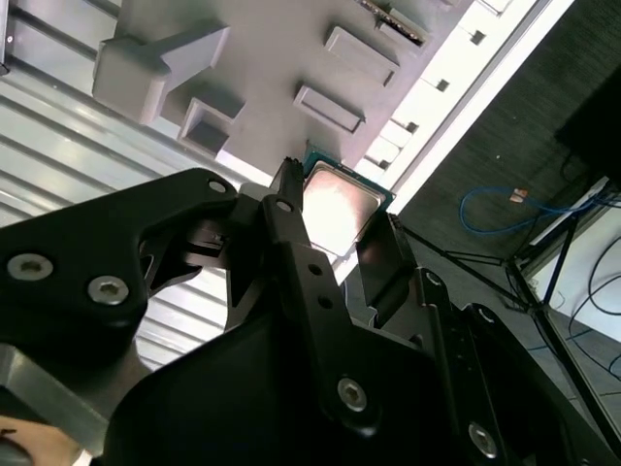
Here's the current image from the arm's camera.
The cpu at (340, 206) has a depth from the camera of 152 millimeters.
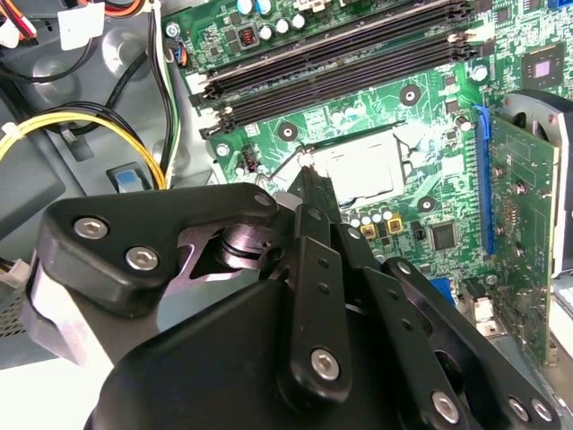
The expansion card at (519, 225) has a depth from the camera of 194 millimeters.
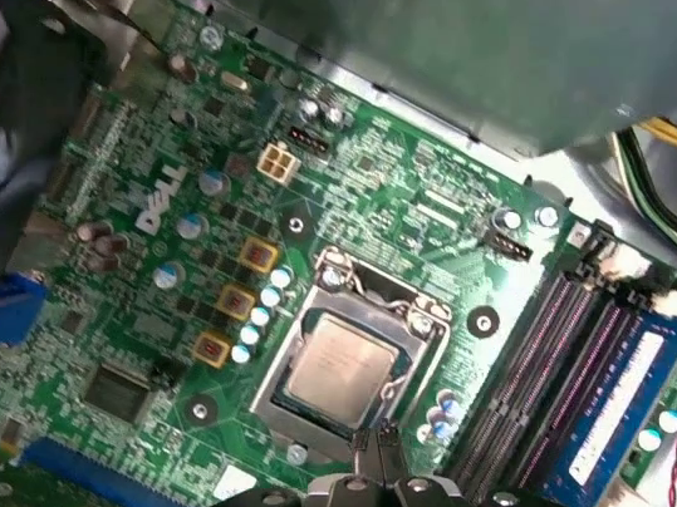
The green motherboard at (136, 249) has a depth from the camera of 177 millimeters.
